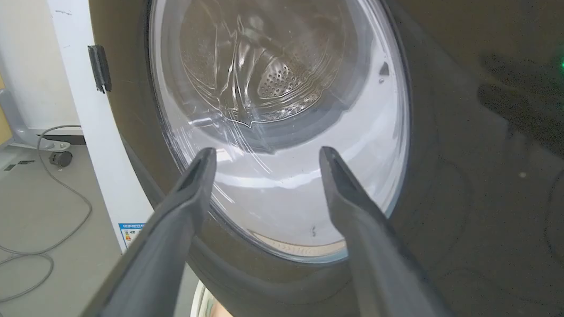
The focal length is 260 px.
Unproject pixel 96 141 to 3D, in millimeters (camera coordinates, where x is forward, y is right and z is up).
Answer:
(414, -312, 27)

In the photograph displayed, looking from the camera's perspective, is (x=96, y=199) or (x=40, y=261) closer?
(x=40, y=261)

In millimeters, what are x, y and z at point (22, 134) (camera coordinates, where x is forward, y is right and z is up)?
(827, -909, 81)

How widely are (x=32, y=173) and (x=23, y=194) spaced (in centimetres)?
11.1

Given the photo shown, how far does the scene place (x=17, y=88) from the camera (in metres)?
0.803

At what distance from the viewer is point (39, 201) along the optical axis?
0.724 meters

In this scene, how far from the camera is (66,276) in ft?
1.835

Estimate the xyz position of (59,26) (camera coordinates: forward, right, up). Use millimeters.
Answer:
(311, -299, 176)

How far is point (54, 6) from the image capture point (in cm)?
29.6

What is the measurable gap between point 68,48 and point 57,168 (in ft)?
2.387

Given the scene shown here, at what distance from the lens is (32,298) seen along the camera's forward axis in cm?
51.3

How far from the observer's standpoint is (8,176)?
0.789 metres

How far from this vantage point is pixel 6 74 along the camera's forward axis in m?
0.771

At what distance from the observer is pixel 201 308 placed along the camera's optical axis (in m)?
0.411

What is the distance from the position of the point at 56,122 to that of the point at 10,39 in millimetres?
304

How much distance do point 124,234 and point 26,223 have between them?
377 millimetres

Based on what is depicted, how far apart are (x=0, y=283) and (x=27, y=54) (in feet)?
2.258

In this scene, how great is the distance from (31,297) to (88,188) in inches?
13.72

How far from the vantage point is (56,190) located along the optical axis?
2.505 ft
